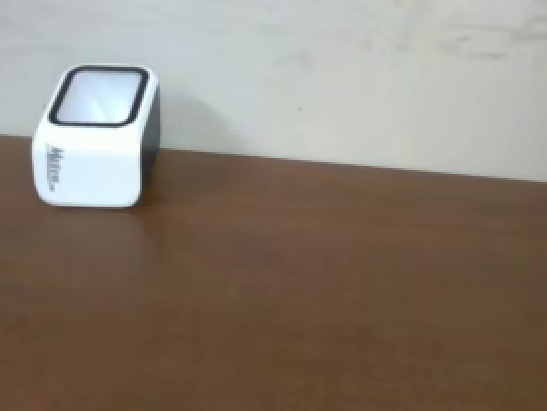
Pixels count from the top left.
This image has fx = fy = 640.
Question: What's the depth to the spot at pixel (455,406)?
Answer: 34.2 cm

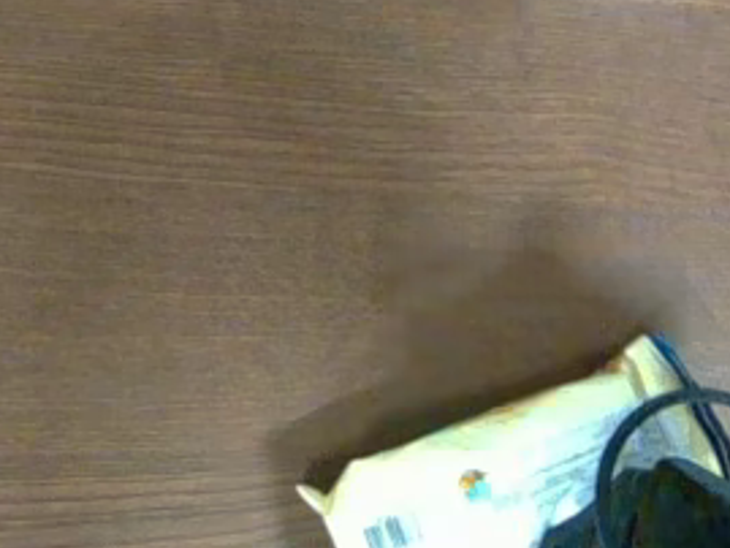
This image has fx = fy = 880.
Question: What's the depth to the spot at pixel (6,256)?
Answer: 38.6 cm

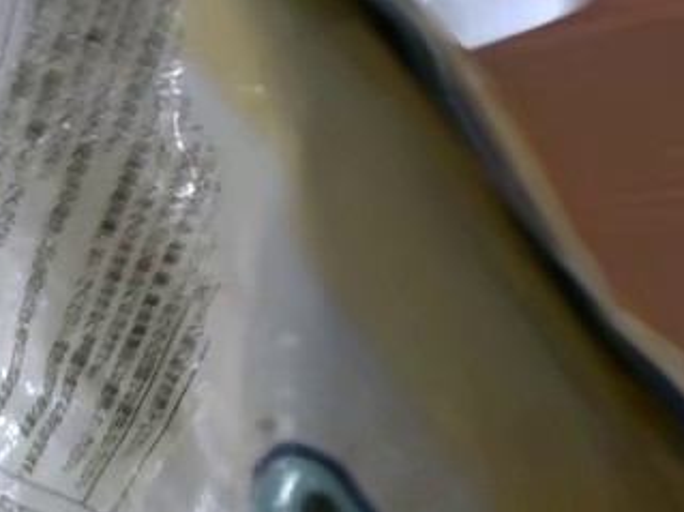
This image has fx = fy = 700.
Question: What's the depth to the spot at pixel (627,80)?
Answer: 36.4 cm

